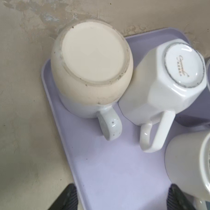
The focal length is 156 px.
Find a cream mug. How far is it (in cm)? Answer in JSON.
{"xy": [93, 53], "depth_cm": 15.2}
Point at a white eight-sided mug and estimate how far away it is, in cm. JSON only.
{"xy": [182, 66], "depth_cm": 15.9}
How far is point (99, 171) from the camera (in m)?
0.213
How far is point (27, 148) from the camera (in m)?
0.200
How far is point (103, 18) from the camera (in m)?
0.284
